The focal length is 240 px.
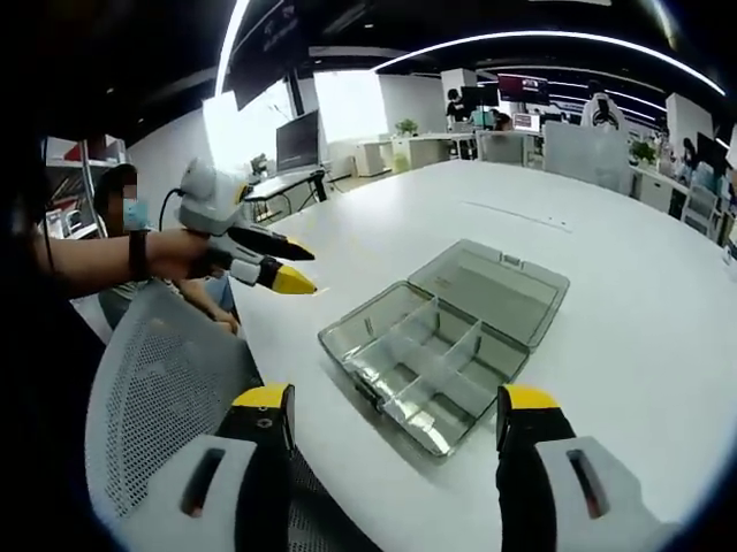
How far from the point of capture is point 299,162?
0.856 meters

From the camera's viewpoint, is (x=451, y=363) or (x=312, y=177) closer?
(x=451, y=363)

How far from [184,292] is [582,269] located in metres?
1.296

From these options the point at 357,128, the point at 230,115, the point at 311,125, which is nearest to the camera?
the point at 311,125

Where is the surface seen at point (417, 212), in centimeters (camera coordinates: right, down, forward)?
(7.6, -16.7, 58.1)

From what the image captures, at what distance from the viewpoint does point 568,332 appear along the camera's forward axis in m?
0.219

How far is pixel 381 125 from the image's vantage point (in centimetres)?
465.3

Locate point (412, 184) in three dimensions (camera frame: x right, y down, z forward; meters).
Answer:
(0.093, -0.341, 0.820)

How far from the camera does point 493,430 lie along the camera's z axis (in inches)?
6.31

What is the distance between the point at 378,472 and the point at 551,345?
0.700 ft

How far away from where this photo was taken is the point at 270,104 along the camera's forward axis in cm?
311.2

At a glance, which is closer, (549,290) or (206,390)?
(206,390)

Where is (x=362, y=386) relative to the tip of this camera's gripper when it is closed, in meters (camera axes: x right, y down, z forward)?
(-0.031, 0.031, 0.052)

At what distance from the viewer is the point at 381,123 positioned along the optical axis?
462.6 cm

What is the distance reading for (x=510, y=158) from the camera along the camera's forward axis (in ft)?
5.421

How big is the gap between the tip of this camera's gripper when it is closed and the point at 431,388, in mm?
75

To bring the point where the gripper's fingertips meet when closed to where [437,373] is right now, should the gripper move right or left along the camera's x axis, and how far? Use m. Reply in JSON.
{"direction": "right", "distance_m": 0.029}

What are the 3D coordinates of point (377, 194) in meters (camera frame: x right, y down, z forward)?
(-0.032, -0.281, 0.772)

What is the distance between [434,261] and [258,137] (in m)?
4.484

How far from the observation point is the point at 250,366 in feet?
0.889

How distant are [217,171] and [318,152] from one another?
0.690 metres

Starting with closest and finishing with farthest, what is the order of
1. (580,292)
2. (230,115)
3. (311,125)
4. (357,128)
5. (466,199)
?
(580,292) → (466,199) → (311,125) → (230,115) → (357,128)

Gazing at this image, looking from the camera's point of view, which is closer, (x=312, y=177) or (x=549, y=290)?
(x=549, y=290)

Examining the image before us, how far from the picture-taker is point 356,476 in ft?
0.482

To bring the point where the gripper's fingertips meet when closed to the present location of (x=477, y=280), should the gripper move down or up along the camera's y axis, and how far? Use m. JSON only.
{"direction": "up", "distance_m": 0.055}

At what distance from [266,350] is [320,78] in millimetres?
5366

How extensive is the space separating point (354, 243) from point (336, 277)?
0.400 ft
